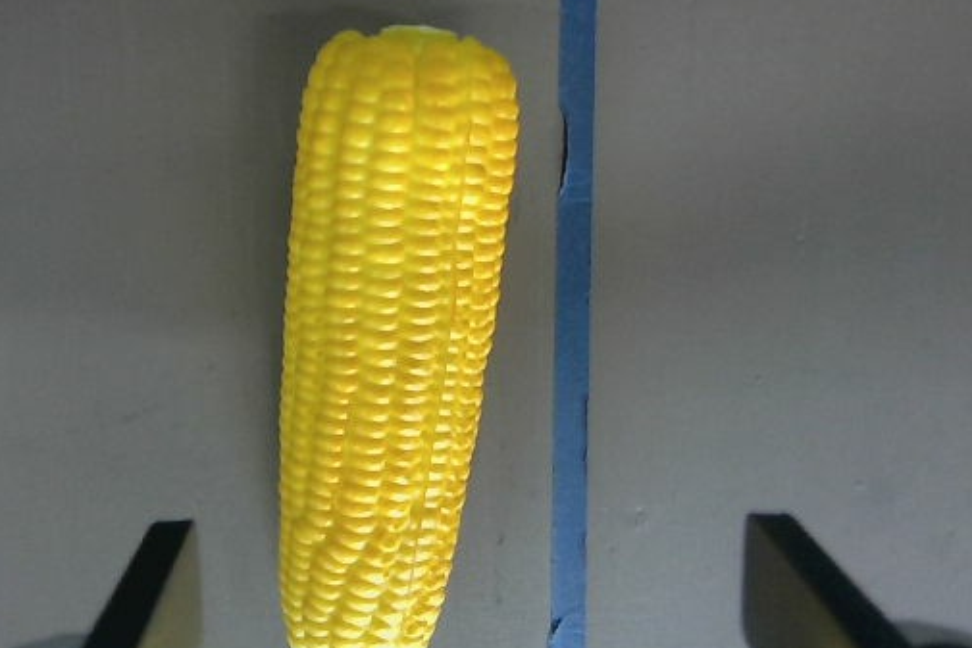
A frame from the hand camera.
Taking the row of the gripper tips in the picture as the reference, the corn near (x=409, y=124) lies above it.
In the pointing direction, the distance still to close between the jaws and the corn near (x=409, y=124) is 36 mm.
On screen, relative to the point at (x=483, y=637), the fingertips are higher.
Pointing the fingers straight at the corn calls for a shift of 9 mm left and 74 mm up.
